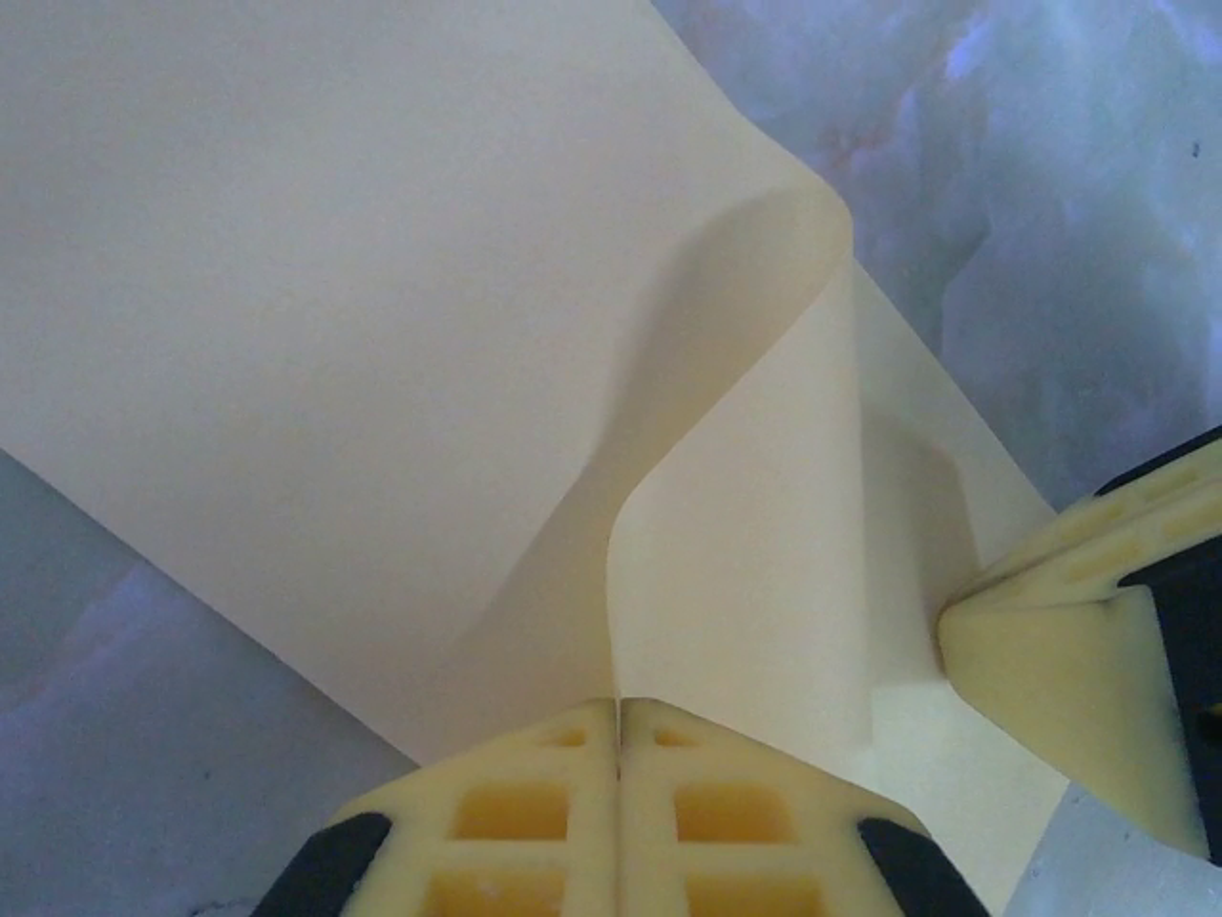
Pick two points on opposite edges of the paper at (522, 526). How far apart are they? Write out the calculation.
Actual span ≈ 10.2 cm
Edges: (371, 726), (798, 163)
Span in pixels = sqrt((798 - 371)^2 + (726 - 163)^2) = 707 px
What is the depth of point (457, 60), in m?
0.097
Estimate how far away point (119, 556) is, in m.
0.080
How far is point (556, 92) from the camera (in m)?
0.103
